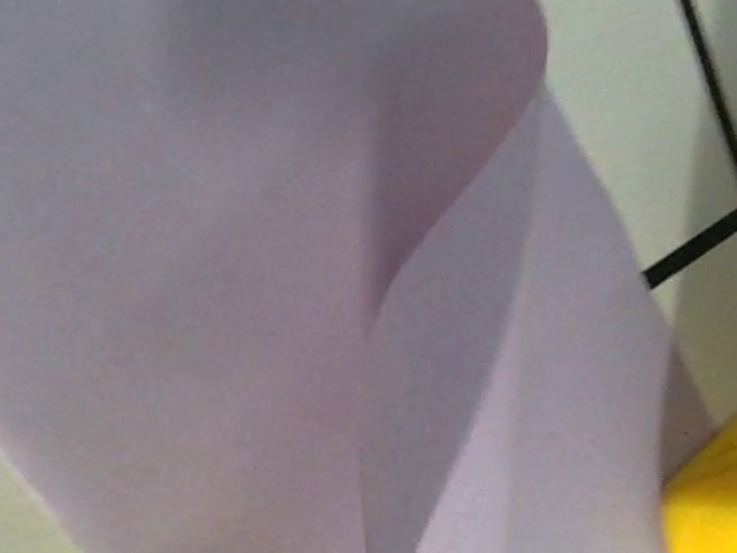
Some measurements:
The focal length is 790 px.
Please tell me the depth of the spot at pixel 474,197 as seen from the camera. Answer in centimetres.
12.4
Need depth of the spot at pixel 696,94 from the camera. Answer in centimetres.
14.6
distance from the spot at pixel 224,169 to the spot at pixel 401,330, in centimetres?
3.5
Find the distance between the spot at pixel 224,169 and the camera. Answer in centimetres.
10.6
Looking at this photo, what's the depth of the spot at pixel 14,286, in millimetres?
94
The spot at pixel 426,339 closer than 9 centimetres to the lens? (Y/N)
N
